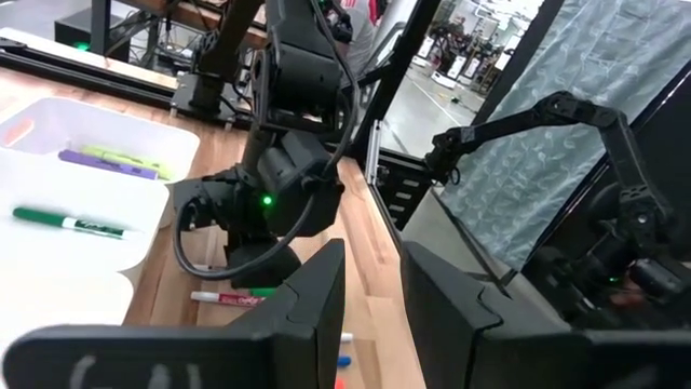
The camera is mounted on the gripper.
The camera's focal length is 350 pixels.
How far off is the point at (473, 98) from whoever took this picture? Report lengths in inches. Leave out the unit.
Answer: 191.7
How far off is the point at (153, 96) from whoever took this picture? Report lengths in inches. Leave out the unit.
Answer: 26.9
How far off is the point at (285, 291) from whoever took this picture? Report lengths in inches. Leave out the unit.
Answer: 2.8
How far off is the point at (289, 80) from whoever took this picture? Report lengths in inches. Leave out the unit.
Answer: 11.8
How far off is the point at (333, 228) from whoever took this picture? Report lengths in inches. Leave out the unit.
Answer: 23.6
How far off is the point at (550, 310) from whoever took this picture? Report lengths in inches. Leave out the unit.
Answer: 83.4
